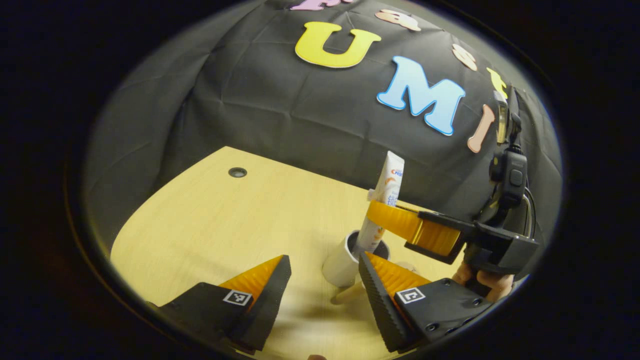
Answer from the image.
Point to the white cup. [340, 265]
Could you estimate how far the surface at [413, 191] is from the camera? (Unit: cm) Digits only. 68
